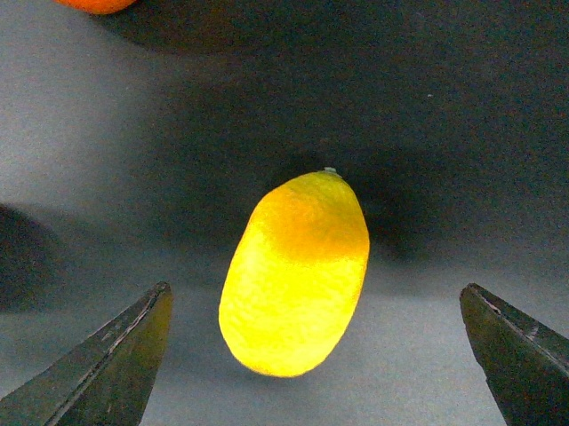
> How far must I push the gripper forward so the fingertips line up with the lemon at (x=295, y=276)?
About 0.016 meters, forward only.
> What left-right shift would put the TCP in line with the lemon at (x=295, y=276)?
It comes to 0.004 meters to the left.
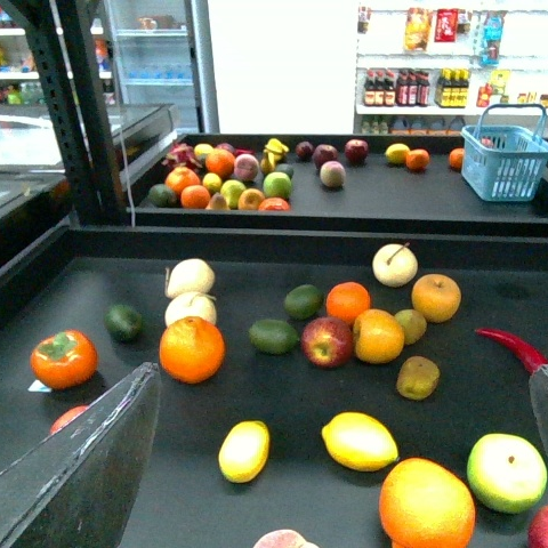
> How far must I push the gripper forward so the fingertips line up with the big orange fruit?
About 0.200 meters, forward only.
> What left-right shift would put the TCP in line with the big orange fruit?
It comes to 0.114 meters to the right.
